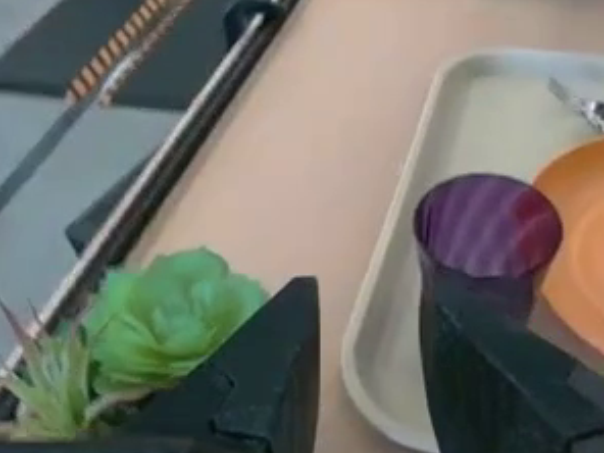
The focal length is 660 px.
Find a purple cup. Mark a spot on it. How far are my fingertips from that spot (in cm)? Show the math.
Where the fingertips would meet: pixel (371, 305), depth ≈ 11.0 cm
Purple cup: pixel (488, 225), depth ≈ 42.5 cm
Forward = object depth - fingertip depth = 42.5 - 11.0 = 31.5 cm
Right of the fingertips ≈ 10.5 cm
Down from the fingertips ≈ 0.4 cm
Distance = √(forward² + right² + down²) = √(31.5² + 10.5² + 0.4²) = 33.2 cm
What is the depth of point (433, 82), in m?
0.667
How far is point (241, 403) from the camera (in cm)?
6.5
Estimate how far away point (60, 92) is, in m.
2.384
